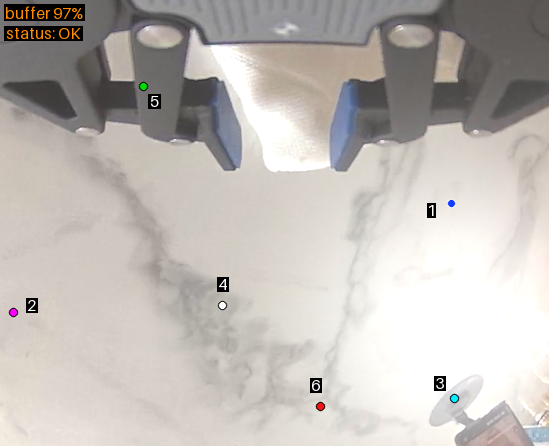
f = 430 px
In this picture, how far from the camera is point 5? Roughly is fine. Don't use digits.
Seven centimetres
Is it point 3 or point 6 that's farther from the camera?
Point 3
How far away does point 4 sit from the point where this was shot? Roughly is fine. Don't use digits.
Twenty-four centimetres
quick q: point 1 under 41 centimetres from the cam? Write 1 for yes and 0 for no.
1
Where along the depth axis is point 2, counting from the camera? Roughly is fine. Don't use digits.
Nineteen centimetres
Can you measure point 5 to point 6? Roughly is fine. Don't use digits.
Thirty-two centimetres
